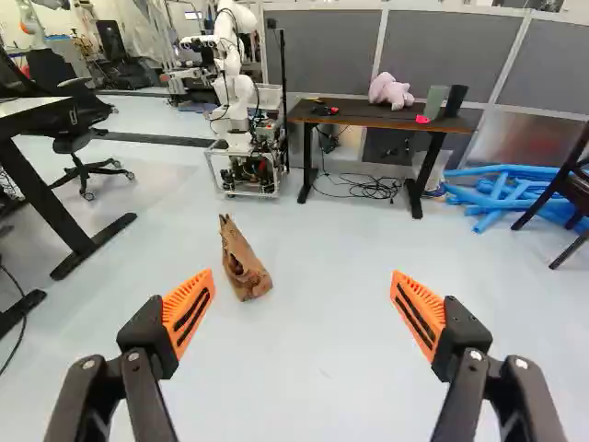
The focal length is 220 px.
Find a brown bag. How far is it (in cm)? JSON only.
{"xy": [246, 276], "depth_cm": 92.5}
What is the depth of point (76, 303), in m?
1.072
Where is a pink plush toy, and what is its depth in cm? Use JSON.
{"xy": [392, 91], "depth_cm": 140.9}
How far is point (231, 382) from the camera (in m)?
0.839
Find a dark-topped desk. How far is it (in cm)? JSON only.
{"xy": [359, 117], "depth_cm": 134.7}
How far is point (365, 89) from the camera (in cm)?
173.2
